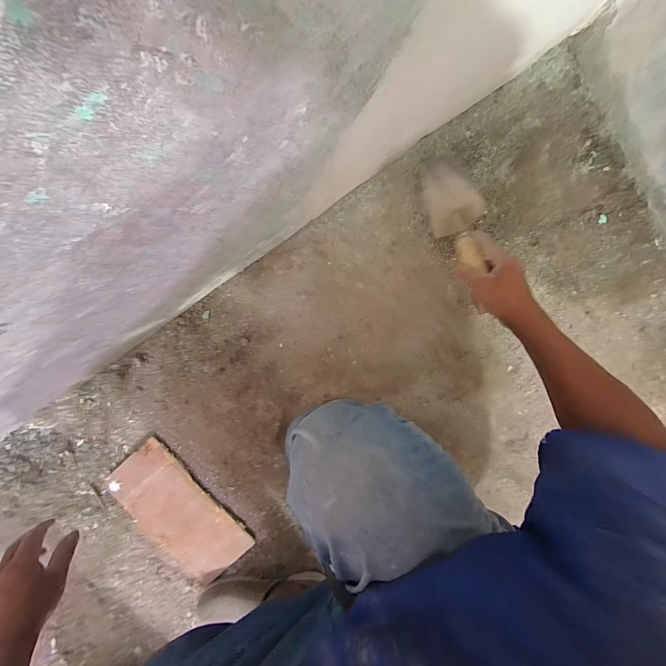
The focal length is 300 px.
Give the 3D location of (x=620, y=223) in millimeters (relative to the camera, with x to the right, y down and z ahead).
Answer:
(536, -205, 557)

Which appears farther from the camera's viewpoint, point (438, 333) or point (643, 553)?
point (438, 333)

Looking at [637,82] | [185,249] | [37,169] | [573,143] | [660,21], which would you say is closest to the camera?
[37,169]

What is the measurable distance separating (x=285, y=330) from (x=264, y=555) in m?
0.485

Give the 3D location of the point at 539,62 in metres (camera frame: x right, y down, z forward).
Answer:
(0.357, -0.467, 0.516)

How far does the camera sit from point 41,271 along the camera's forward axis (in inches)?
8.28

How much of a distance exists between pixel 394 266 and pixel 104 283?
0.451m

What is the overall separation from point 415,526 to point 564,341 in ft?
0.974

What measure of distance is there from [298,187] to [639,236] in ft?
2.134

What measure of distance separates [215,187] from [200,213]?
0.035 metres

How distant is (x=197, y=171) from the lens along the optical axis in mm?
220

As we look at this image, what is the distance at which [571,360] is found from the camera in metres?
0.364

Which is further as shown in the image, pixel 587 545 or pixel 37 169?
pixel 587 545

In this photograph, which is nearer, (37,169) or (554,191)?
(37,169)

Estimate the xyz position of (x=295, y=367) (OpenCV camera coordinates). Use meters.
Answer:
(-0.075, 0.068, 0.590)

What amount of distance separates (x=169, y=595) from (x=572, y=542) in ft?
2.600

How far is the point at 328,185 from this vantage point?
42.9cm

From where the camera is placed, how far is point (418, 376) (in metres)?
0.597

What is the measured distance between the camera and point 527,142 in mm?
546

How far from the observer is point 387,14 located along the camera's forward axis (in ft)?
0.654

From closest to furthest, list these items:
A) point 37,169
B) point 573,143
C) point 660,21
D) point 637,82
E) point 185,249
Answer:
point 37,169
point 185,249
point 660,21
point 637,82
point 573,143

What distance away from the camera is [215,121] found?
0.188 metres

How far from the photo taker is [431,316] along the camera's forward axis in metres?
0.584
